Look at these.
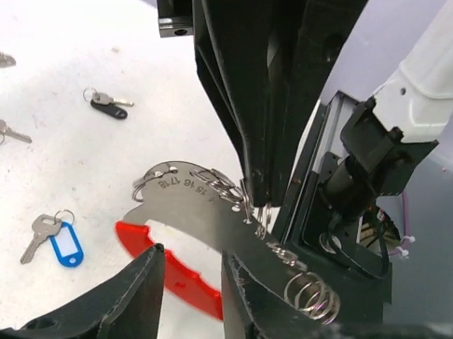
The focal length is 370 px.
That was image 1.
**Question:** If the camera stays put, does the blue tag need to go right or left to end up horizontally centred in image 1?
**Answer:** right

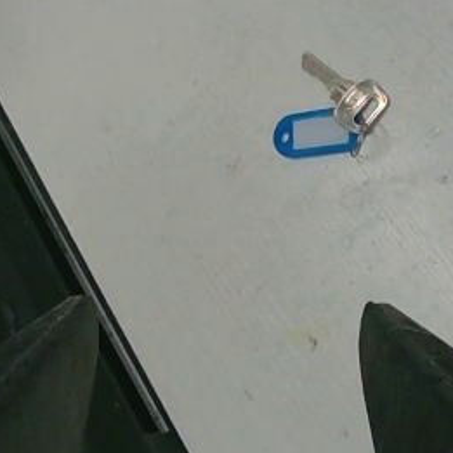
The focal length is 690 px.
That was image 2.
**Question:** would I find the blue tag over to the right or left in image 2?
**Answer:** right

